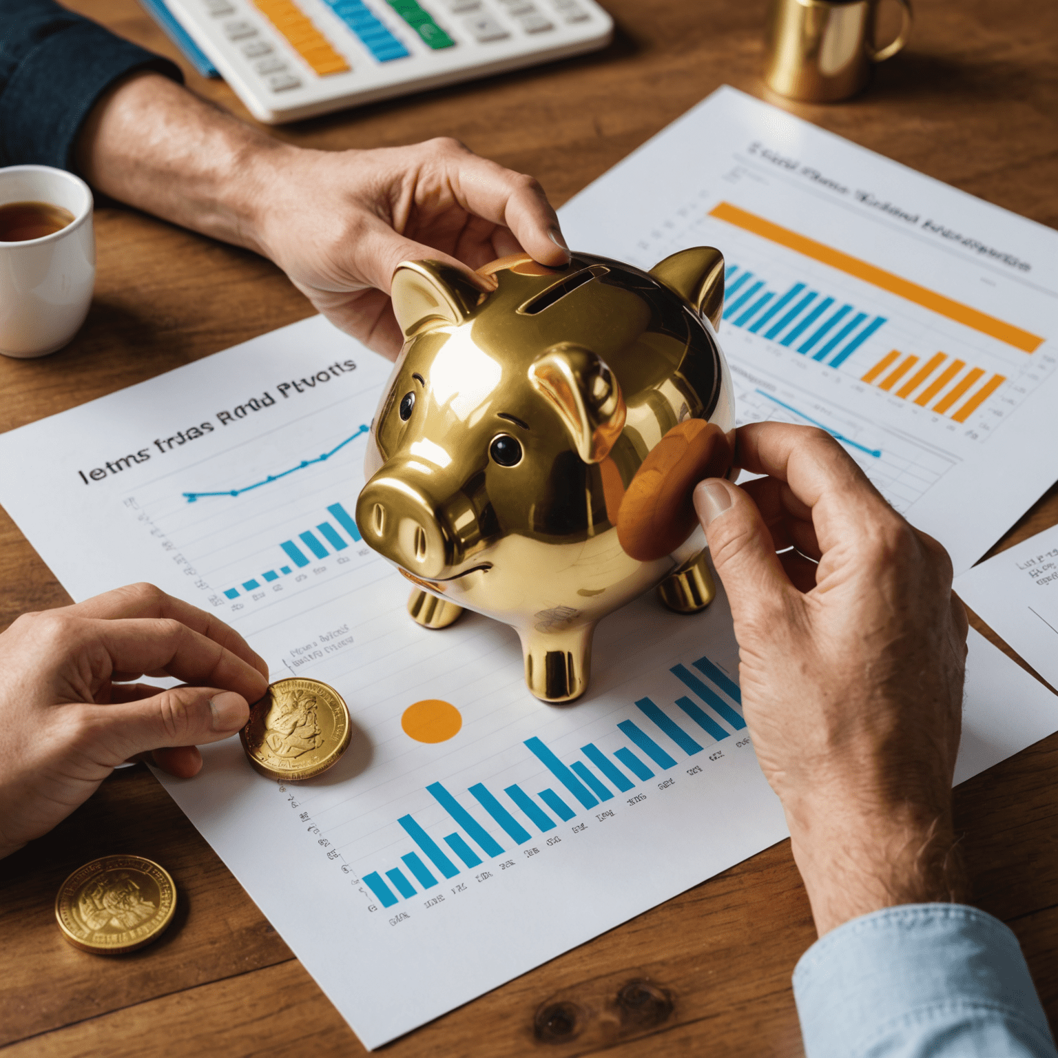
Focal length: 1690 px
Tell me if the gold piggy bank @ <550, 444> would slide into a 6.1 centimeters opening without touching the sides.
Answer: No
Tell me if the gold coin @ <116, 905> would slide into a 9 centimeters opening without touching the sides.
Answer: Yes
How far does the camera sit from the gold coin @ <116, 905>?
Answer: ~52.5 centimeters
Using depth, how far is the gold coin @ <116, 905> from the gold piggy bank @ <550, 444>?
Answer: ~19.7 centimeters
